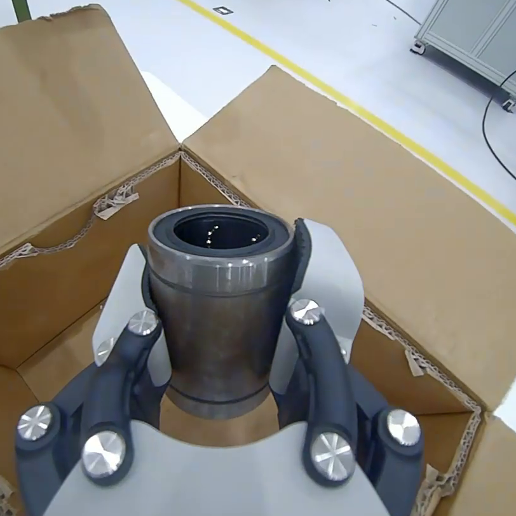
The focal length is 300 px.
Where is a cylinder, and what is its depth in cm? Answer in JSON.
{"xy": [220, 264], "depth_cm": 8.4}
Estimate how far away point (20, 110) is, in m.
0.192
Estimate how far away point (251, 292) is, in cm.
8.8
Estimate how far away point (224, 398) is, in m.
0.105
